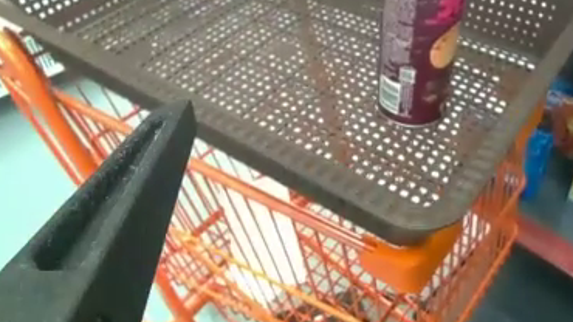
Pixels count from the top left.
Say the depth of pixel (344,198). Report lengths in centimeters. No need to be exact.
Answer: 34 cm
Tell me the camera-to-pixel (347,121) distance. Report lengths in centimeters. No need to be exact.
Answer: 49 cm
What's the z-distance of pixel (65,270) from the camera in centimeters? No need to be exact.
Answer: 9 cm
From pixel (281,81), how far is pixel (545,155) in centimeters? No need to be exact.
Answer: 44 cm
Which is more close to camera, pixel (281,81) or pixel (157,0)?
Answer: pixel (281,81)
